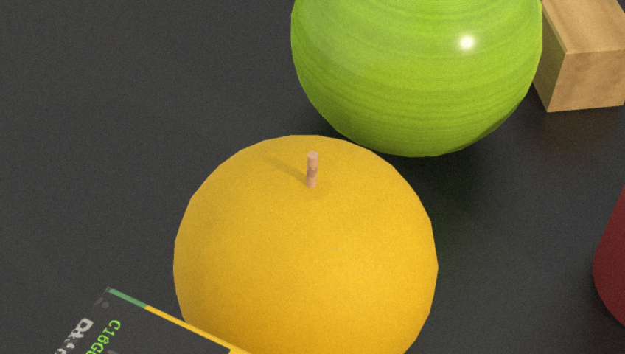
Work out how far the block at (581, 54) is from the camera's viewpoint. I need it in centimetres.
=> 32.1
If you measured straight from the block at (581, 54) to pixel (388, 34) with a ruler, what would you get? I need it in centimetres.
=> 8.4
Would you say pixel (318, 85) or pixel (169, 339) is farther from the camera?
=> pixel (318, 85)
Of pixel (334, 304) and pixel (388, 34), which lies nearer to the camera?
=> pixel (334, 304)
